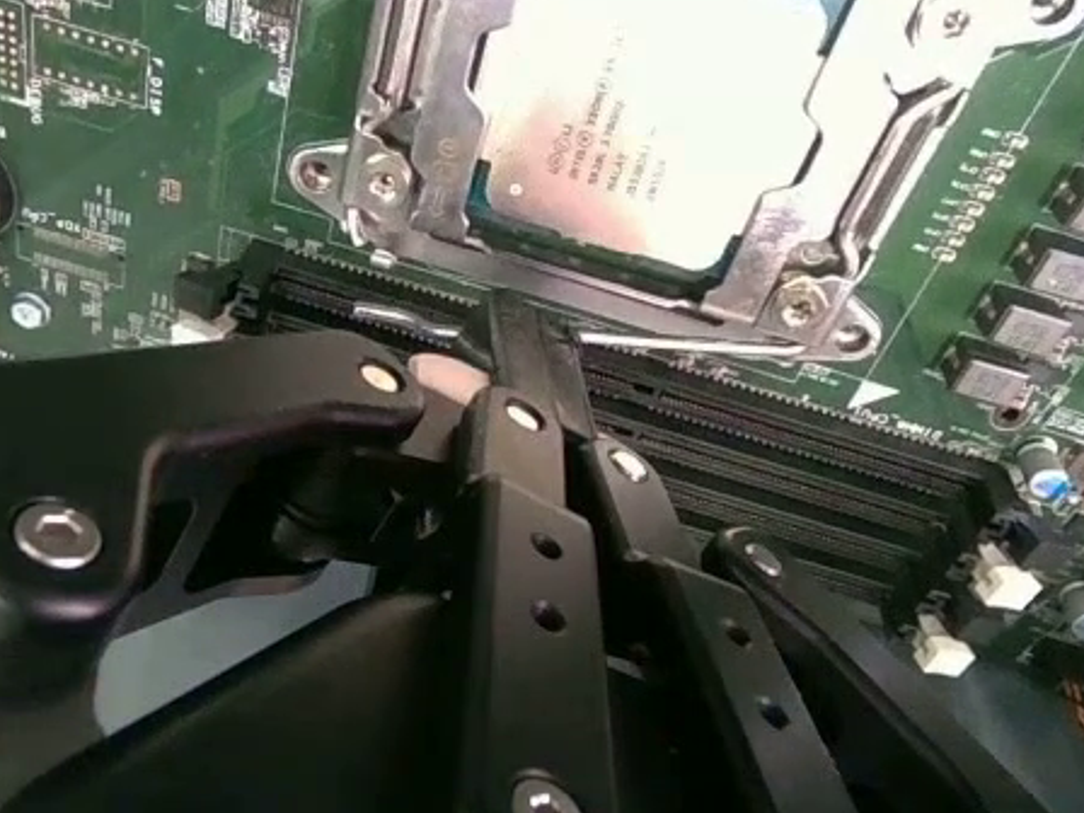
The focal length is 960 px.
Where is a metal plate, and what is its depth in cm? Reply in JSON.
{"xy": [649, 78], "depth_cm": 13.7}
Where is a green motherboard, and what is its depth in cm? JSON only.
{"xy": [131, 6], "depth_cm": 15.3}
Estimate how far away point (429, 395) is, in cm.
12.3
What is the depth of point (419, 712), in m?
0.076
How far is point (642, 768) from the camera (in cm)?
8.1
